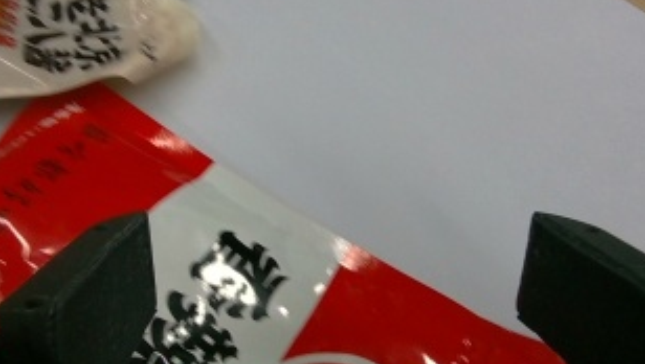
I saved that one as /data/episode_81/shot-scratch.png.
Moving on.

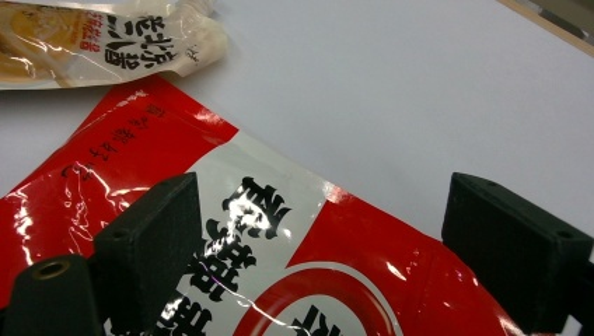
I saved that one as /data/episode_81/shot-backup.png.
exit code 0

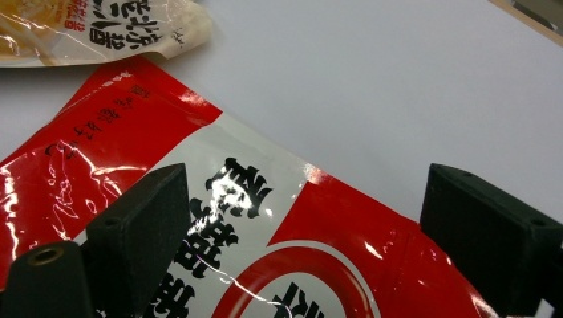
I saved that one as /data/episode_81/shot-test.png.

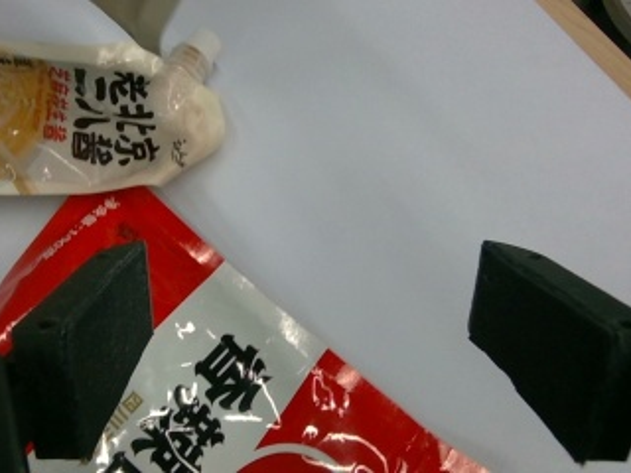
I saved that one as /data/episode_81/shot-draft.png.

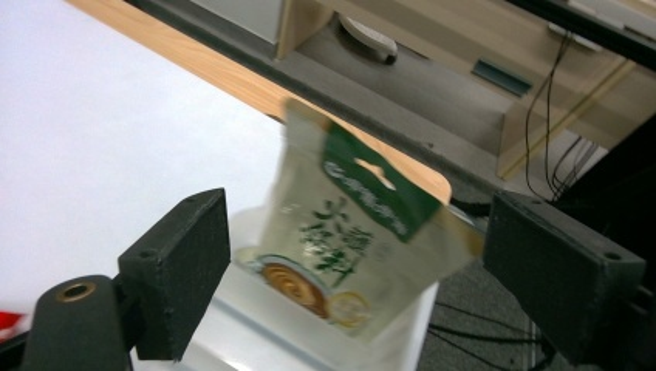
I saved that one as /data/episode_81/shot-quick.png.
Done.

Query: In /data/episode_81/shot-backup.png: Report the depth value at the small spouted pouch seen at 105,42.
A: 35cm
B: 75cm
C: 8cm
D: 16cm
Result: D
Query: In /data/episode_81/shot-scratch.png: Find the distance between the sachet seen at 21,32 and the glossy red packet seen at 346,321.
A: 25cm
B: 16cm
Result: B
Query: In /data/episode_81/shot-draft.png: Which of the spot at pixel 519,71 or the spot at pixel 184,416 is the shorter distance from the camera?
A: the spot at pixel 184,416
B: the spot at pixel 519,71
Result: A
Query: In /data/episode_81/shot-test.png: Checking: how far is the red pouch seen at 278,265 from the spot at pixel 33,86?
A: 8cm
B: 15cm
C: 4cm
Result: B
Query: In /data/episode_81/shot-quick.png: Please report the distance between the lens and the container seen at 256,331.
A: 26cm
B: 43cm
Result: A
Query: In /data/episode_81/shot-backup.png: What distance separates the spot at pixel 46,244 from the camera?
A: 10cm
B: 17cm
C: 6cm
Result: A
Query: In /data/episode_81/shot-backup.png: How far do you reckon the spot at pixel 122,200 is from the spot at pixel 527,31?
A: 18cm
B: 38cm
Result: B
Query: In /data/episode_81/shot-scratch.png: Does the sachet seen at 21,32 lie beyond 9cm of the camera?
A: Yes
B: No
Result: A
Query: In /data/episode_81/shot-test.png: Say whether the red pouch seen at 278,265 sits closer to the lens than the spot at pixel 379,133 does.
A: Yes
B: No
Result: A
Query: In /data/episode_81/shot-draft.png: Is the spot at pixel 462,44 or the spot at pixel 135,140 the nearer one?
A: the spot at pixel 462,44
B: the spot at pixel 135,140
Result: B
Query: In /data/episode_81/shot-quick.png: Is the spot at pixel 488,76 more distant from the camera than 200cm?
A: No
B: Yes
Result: A
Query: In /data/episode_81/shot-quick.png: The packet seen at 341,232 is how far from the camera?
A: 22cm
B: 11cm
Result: A
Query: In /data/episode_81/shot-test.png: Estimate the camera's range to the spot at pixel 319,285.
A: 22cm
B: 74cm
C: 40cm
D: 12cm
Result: D
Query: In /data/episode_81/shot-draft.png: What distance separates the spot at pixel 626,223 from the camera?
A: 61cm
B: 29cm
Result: B
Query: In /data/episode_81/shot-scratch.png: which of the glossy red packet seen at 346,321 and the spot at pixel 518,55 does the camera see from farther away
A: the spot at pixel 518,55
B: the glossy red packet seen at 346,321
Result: A
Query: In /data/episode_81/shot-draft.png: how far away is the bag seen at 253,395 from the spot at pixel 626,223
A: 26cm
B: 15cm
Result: A
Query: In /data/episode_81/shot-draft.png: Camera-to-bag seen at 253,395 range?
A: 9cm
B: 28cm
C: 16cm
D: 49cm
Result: C
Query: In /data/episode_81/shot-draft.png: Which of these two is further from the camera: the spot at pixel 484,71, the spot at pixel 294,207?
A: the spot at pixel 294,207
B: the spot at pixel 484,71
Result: B
